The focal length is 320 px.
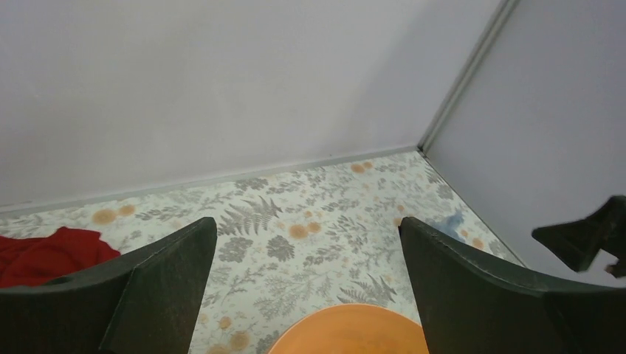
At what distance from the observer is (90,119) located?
1.741 ft

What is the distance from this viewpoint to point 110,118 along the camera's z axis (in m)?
0.54

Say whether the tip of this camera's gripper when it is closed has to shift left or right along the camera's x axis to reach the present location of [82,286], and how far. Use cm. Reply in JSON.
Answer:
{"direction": "left", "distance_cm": 4.7}

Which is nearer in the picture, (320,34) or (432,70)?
(320,34)

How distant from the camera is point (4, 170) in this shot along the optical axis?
1.733 ft

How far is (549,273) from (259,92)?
823mm

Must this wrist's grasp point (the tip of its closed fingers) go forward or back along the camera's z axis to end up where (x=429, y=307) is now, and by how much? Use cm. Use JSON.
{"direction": "back", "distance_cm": 3.4}

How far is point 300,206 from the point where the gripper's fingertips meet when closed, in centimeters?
59.9

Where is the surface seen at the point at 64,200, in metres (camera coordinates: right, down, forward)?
(-0.487, 0.039, 0.611)

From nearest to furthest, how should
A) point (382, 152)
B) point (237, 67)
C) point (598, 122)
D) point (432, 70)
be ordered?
point (237, 67) → point (598, 122) → point (432, 70) → point (382, 152)

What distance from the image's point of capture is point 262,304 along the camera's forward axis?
562mm

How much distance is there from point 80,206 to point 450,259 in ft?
2.38

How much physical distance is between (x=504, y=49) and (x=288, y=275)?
761 millimetres

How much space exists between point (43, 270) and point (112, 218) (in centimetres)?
15.4

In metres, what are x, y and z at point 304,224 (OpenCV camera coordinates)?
(-0.023, 0.099, 0.711)

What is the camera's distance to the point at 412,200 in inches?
33.24

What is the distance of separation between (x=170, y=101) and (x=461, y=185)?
2.709ft

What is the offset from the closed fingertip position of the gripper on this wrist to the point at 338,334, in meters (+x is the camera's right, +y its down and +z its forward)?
(0.031, 0.167, 0.232)

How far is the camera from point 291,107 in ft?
2.32

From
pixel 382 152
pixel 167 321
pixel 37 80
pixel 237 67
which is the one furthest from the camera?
pixel 382 152

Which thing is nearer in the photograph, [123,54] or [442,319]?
[442,319]

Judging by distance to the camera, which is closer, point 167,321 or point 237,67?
point 167,321

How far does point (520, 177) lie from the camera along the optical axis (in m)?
0.82

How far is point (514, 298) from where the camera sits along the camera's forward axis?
6.6cm

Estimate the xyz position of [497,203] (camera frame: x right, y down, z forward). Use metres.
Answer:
(0.511, 0.064, 0.882)

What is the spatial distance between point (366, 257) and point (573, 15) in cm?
67.2

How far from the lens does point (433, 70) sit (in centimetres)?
82.9
